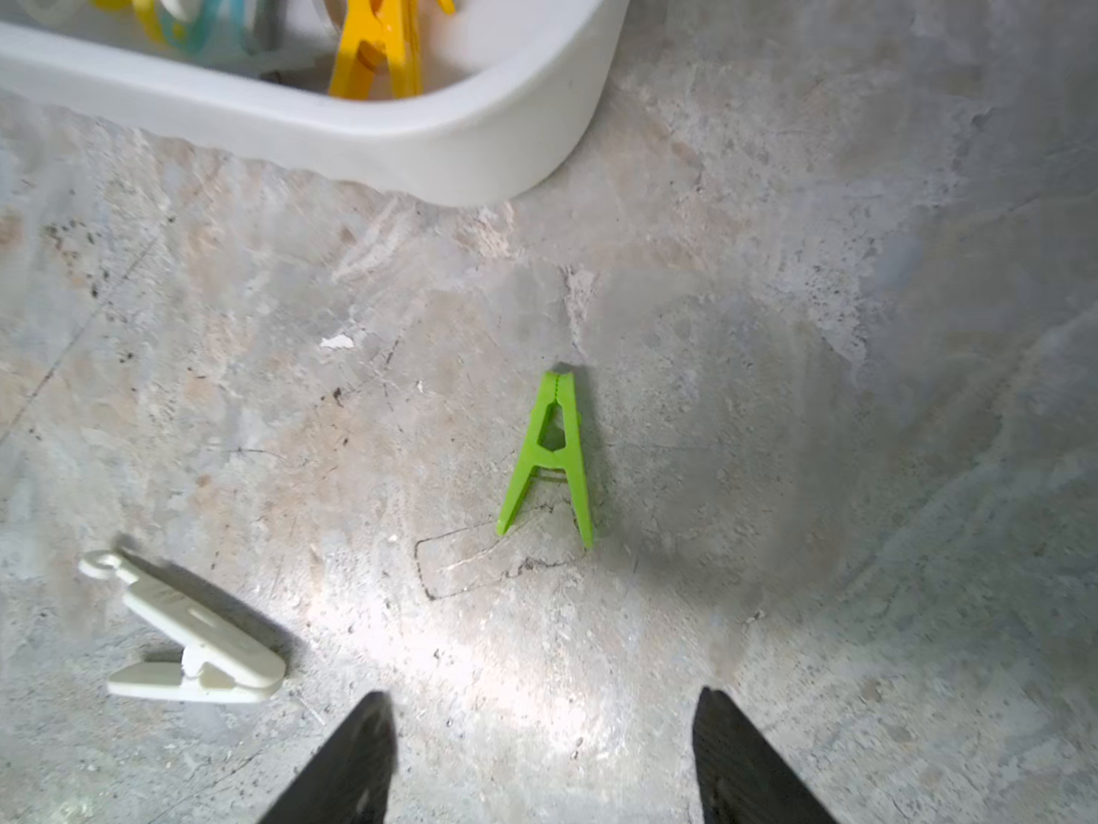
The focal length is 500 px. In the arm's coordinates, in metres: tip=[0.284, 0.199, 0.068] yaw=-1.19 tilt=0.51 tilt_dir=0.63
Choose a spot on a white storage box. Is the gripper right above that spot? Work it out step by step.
White storage box: at (459, 145)
Spot straight below the gripper: (563, 615)
Offset right in the image ≈ -0.018 m
Offset up in the image ≈ 0.108 m
Image right, in the arm's axes = (cos(yaw), sin(yaw)) = (cos(-1.19), sin(-1.19)) = (0.372, -0.928)
Image up, in the arm's axes = (-sin(yaw), cos(yaw)) = (0.928, 0.372)
Move = offset right * image right + offset up * image up = -0.018 * (0.372, -0.928) + 0.108 * (0.928, 0.372) = (0.094, 0.057) m
Target = tip + move = (0.284, 0.199) + (0.094, 0.057) = (0.378, 0.256) m
Distance to move = sqrt(0.094^2 + 0.057^2) = 0.110 m
Lined up (within 0.02 m)? 0.110 >= 0.02, so no
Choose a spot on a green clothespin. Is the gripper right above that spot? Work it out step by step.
Green clothespin: at (557, 385)
Spot straight below the gripper: (563, 615)
Offset right in the image ≈ -0.001 m
Offset up in the image ≈ 0.066 m
Image right, in the arm's axes = (cos(yaw), sin(yaw)) = (cos(-1.19), sin(-1.19)) = (0.372, -0.928)
Image up, in the arm's axes = (-sin(yaw), cos(yaw)) = (0.928, 0.372)
Move = offset right * image right + offset up * image up = -0.001 * (0.372, -0.928) + 0.066 * (0.928, 0.372) = (0.061, 0.025) m
Target = tip + move = (0.284, 0.199) + (0.061, 0.025) = (0.345, 0.224) m
Distance to move = sqrt(0.061^2 + 0.025^2) = 0.066 m
Lined up (within 0.02 m)? 0.066 >= 0.02, so no
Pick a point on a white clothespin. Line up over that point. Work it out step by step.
White clothespin: at (228, 672)
Spot straight below the gripper: (563, 615)
Offset right in the image ≈ -0.104 m
Offset up in the image ≈ -0.017 m
Image right, in the arm's axes = (cos(yaw), sin(yaw)) = (cos(-1.19), sin(-1.19)) = (0.372, -0.928)
Image up, in the arm's axes = (-sin(yaw), cos(yaw)) = (0.928, 0.372)
Move = offset right * image right + offset up * image up = -0.104 * (0.372, -0.928) + (-0.017) * (0.928, 0.372) = (-0.054, 0.090) m
Target = tip + move = (0.284, 0.199) + (-0.054, 0.090) = (0.230, 0.289) m
Distance to move = sqrt((-0.054)^2 + 0.090^2) = 0.105 m
Lined up already (within 0.02 m)? 0.105 >= 0.02, so no
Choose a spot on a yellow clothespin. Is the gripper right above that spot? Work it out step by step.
Yellow clothespin: at (361, 44)
Spot straight below the gripper: (563, 615)
Offset right in the image ≈ -0.059 m
Offset up in the image ≈ 0.160 m
Image right, in the arm's axes = (cos(yaw), sin(yaw)) = (cos(-1.19), sin(-1.19)) = (0.372, -0.928)
Image up, in the arm's axes = (-sin(yaw), cos(yaw)) = (0.928, 0.372)
Move = offset right * image right + offset up * image up = -0.059 * (0.372, -0.928) + 0.160 * (0.928, 0.372) = (0.127, 0.114) m
Target = tip + move = (0.284, 0.199) + (0.127, 0.114) = (0.411, 0.313) m
Distance to move = sqrt(0.127^2 + 0.114^2) = 0.171 m
Lined up (within 0.02 m)? 0.171 >= 0.02, so no
